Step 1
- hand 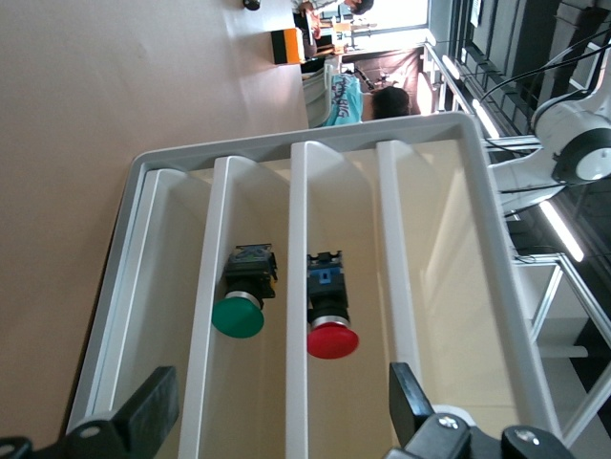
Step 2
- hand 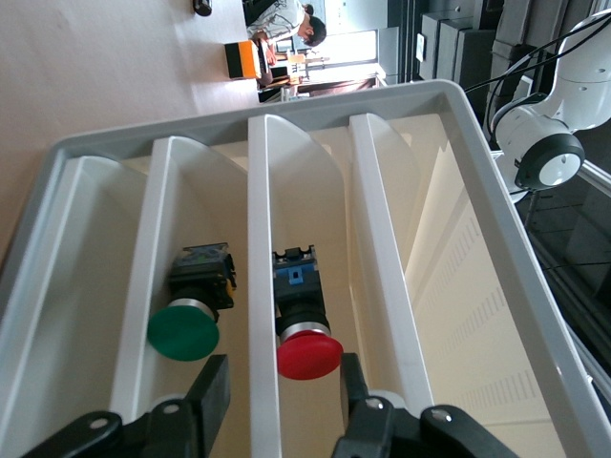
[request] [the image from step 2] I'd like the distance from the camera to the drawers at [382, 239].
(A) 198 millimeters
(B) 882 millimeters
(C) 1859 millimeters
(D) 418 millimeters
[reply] (A) 198 millimeters
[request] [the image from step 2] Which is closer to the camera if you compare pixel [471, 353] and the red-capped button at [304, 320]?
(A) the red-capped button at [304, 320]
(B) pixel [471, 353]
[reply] (A) the red-capped button at [304, 320]
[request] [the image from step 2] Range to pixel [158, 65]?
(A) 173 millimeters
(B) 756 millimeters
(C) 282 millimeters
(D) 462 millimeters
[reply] (D) 462 millimeters
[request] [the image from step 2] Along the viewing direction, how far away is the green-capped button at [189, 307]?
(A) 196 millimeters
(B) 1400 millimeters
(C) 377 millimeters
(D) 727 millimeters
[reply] (A) 196 millimeters
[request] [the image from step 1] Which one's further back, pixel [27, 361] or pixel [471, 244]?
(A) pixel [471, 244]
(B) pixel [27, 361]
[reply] (A) pixel [471, 244]
